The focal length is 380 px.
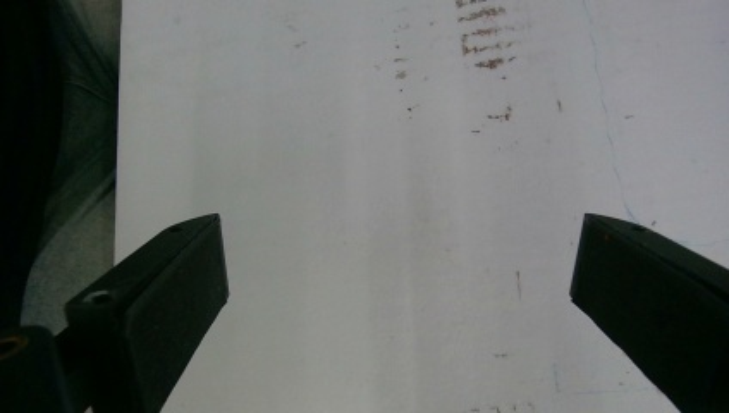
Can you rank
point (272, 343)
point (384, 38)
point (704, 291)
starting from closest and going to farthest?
point (704, 291)
point (272, 343)
point (384, 38)

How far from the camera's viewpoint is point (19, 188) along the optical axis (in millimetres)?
312

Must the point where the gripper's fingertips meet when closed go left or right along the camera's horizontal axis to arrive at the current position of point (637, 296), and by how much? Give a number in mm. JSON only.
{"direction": "right", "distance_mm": 48}

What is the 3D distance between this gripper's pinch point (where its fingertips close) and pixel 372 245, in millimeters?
105

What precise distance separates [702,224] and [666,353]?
7.28 inches

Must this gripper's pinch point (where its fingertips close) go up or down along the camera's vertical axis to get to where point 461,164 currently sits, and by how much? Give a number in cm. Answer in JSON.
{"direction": "up", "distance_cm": 3.1}

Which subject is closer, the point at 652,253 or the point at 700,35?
the point at 652,253

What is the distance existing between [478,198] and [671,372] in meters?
0.149

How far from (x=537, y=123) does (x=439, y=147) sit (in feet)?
0.194

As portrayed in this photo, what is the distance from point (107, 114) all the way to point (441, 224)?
37.2 cm

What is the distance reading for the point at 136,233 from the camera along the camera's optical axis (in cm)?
22.8

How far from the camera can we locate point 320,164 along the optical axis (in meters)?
0.225

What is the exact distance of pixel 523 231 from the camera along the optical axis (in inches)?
8.28

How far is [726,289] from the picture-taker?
6.3 cm

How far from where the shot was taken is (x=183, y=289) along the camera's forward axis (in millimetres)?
76

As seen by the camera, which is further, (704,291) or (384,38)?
(384,38)

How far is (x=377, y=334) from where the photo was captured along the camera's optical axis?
0.208 meters

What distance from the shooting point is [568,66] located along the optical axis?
0.223m

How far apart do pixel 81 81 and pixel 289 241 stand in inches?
12.45

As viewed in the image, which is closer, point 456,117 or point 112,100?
point 456,117

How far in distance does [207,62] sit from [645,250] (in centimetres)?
25.2

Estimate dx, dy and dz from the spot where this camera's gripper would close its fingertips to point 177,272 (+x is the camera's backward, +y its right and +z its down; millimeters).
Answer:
(39, -46, 7)

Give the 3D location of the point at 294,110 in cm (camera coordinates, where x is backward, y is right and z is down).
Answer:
(-23.2, -4.3, -5.9)

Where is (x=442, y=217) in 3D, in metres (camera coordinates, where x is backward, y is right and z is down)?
(-0.215, 0.045, 0.007)

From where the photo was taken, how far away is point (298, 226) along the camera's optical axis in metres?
0.221

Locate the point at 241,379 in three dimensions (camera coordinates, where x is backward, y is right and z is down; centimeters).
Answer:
(-21.0, -6.9, 9.8)

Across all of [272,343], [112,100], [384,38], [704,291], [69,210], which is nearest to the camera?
[704,291]
